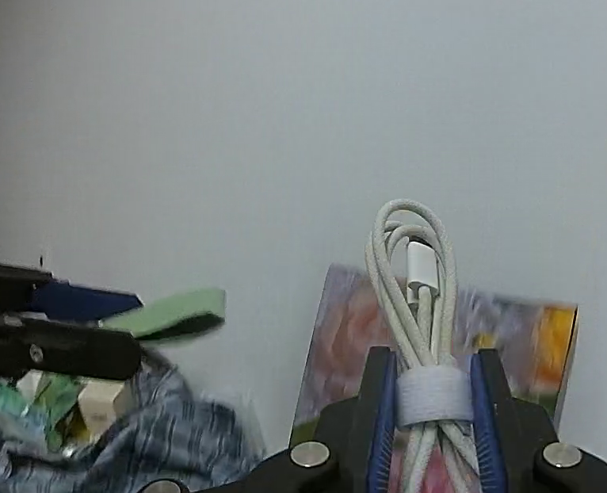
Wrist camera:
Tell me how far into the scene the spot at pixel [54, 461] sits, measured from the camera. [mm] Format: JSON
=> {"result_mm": 492}
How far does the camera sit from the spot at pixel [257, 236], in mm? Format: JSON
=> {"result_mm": 676}
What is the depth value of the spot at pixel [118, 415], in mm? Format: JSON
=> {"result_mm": 594}
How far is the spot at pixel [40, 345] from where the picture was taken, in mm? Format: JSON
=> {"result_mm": 140}
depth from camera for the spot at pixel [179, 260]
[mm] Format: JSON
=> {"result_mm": 768}
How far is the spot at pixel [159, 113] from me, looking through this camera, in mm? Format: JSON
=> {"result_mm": 817}
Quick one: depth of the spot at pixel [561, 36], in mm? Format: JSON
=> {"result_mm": 451}
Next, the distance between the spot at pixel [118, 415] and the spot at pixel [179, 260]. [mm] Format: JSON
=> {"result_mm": 269}
